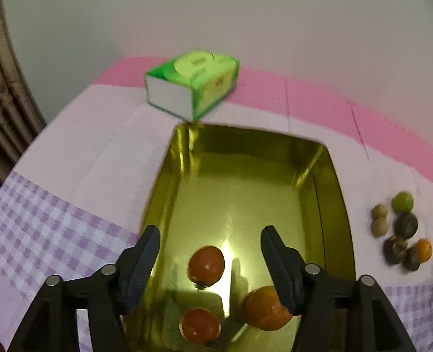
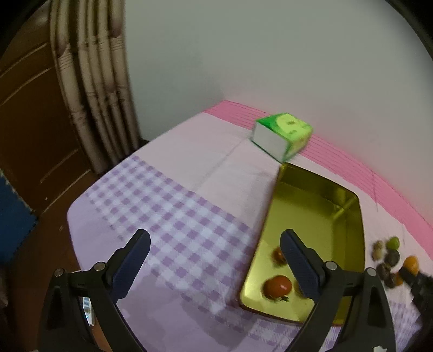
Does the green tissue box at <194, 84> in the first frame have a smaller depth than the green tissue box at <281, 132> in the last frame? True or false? True
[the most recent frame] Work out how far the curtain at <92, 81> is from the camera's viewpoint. 0.570 meters
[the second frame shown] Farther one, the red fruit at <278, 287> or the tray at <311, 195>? The tray
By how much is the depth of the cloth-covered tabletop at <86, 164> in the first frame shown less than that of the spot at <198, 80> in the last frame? 0.327 meters
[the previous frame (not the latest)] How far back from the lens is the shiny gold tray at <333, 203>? 0.183 meters
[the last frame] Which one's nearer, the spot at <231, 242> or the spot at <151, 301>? The spot at <151, 301>
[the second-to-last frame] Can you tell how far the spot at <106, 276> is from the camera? 0.068 meters
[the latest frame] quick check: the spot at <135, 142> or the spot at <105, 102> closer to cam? The spot at <105, 102>
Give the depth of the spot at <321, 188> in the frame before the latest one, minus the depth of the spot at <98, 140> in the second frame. -0.598 meters
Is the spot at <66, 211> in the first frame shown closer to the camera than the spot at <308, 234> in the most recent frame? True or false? True
